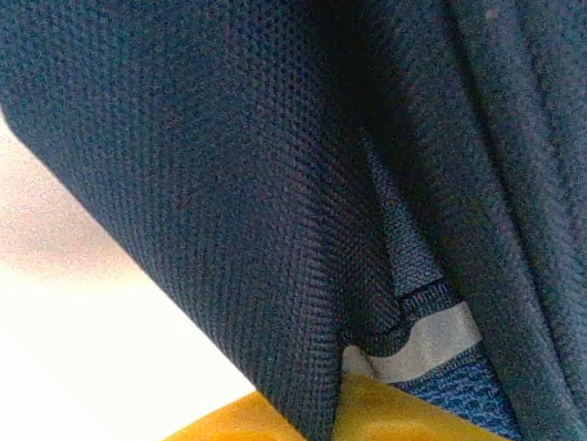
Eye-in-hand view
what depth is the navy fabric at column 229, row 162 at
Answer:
About 6.7 cm from the camera.
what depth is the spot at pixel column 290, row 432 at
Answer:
About 7.1 cm from the camera.
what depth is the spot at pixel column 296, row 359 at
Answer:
About 7.4 cm from the camera.
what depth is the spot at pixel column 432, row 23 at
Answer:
About 6.6 cm from the camera.
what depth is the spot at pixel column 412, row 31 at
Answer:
About 6.7 cm from the camera.
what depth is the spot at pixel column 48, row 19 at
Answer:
About 6.1 cm from the camera.
